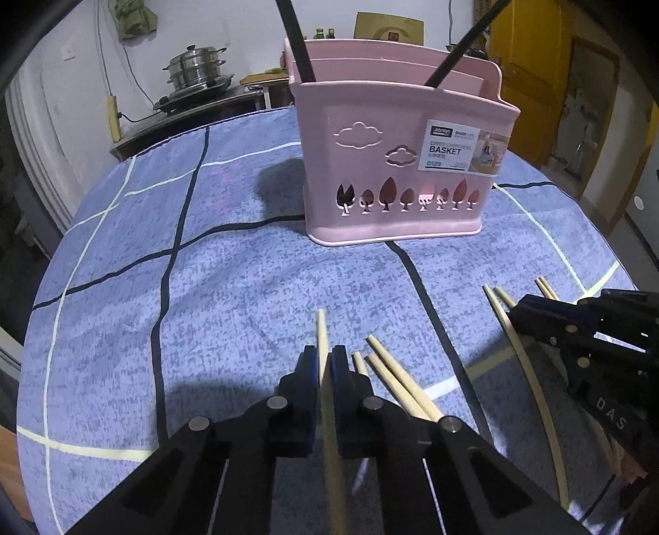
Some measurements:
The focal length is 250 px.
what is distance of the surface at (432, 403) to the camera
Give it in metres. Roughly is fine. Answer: roughly 0.11 metres
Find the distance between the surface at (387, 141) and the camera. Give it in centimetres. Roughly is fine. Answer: roughly 12 centimetres
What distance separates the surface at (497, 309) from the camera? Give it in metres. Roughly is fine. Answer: roughly 0.13 metres
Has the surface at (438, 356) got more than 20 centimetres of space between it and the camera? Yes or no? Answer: no
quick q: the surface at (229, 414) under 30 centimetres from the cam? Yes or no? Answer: yes
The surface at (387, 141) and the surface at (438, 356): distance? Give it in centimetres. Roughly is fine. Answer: roughly 12 centimetres
